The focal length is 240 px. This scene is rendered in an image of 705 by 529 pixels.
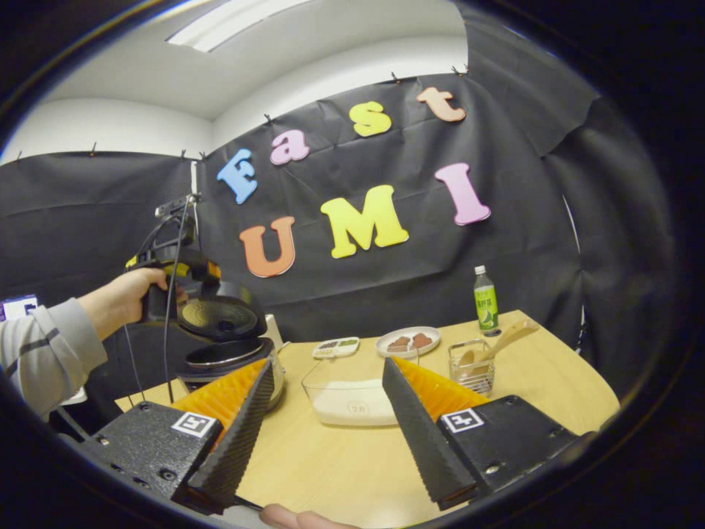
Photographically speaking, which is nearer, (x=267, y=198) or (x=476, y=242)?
(x=476, y=242)

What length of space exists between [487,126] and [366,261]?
101.0cm

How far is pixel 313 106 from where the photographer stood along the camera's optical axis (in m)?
1.10

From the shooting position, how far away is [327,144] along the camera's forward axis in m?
1.09

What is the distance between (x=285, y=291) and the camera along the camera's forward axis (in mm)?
1116

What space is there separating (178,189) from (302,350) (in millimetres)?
1365

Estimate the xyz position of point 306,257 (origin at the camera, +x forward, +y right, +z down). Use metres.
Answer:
(1.118, -0.220, -0.039)

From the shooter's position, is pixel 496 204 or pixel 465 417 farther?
pixel 496 204

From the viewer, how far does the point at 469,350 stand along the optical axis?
36.7cm

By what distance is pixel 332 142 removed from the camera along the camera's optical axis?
3.572ft

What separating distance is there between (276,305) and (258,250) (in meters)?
0.34

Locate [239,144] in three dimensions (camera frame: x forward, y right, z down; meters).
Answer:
(1.234, -0.719, -0.915)

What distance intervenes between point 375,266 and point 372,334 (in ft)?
1.15

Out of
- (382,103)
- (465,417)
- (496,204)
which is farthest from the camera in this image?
(382,103)

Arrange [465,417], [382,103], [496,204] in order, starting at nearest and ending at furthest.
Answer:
[465,417] → [496,204] → [382,103]

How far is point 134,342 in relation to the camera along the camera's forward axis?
31.56 inches

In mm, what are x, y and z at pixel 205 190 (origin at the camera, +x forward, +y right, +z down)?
(1290, -975, -580)

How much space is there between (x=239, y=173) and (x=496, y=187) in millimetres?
1387

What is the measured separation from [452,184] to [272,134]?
1.07 meters

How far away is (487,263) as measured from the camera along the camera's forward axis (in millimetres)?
876

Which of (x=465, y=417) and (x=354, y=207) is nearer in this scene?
(x=465, y=417)

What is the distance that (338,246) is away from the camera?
1093mm

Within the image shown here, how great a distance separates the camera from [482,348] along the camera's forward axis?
0.36m
